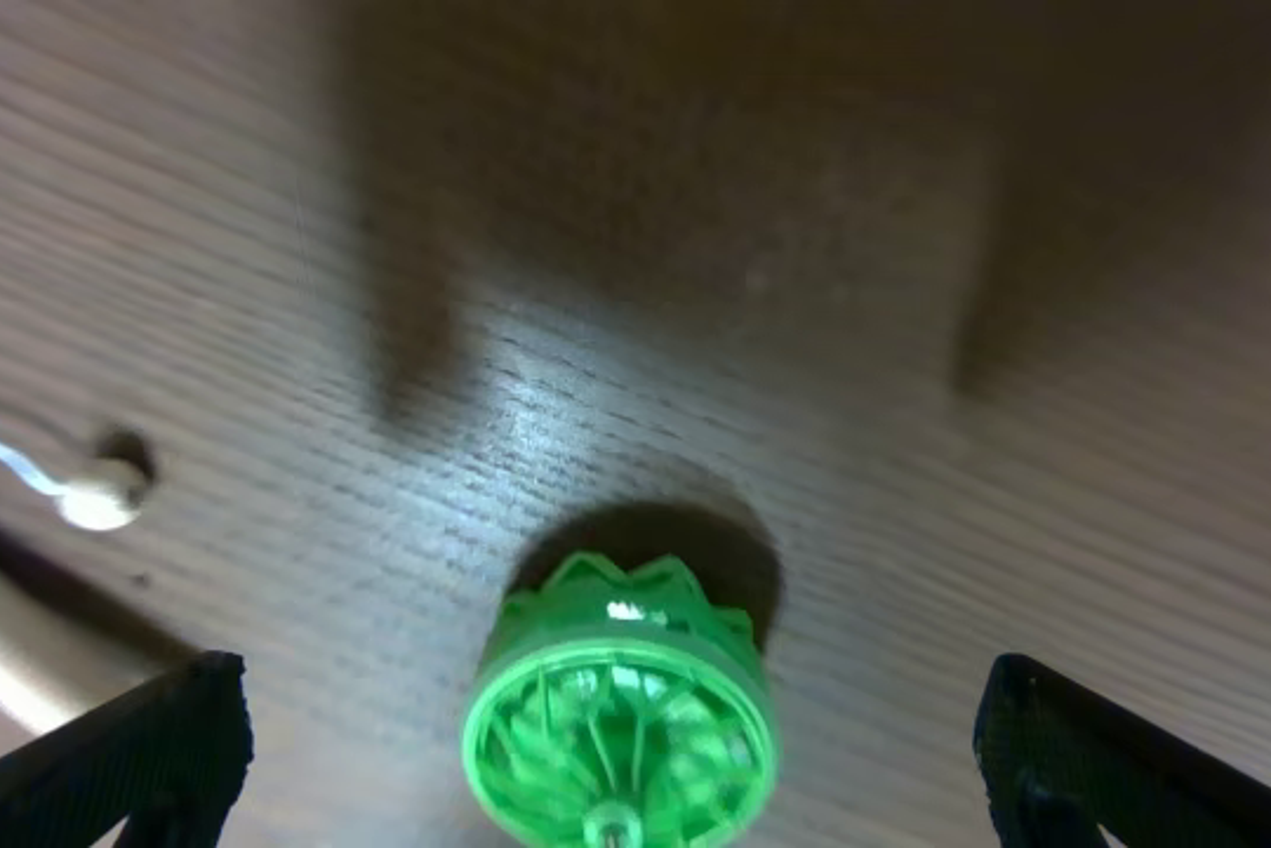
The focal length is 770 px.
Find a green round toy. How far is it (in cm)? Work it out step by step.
Location: (620, 721)
Edge pixels: (474, 700), (768, 700)
Size in the image = 768 - 474 = 294 px
Real size ≈ 4.5 cm
Distance from the camera = focal length × real size / size in the image = 770 × 4.5 / 294 = 11.8 cm
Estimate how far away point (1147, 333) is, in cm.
11.0
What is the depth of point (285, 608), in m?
0.143
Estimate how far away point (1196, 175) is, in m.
0.101
